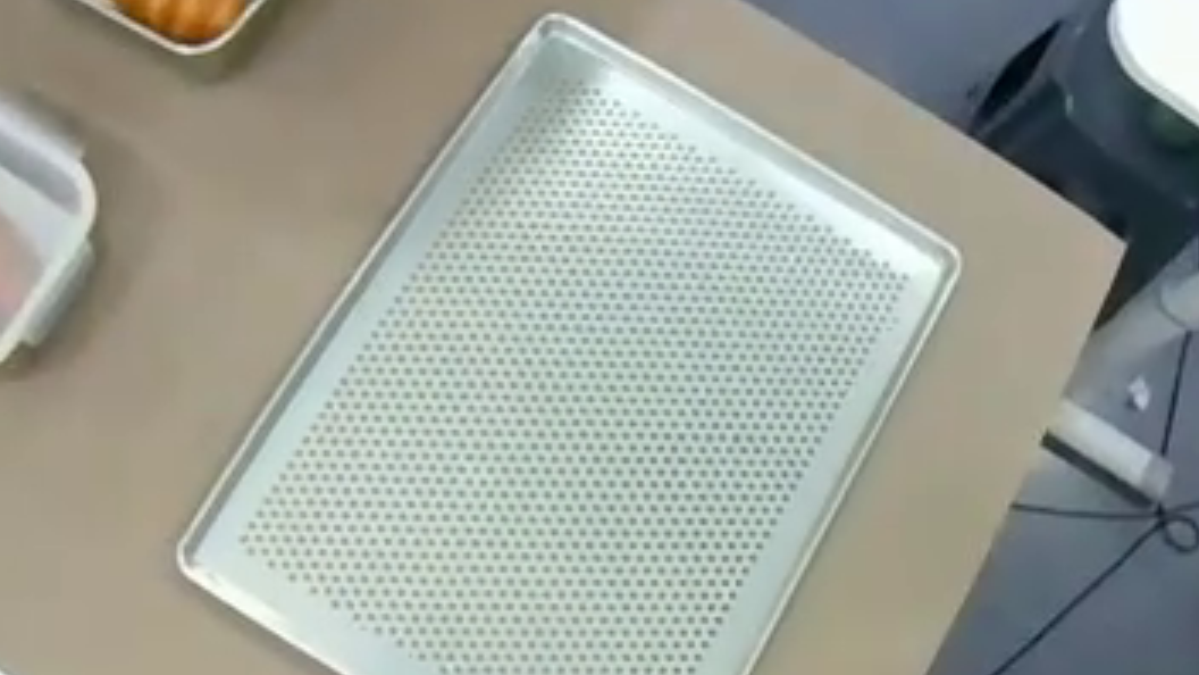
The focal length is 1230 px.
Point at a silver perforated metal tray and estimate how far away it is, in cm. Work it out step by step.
Pixel: (533, 489)
Opposite edges: (353, 283), (808, 557)
Apparent span = sqrt((808 - 353)**2 + (557 - 283)**2) = 531 px
True span ~ 30.8 cm
Depth = focal length * true span / apparent span = 1230 * 30.8 / 531 = 71.3 cm
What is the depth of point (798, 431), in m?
0.720
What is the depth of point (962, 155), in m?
0.780
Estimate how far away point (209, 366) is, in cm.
67.3
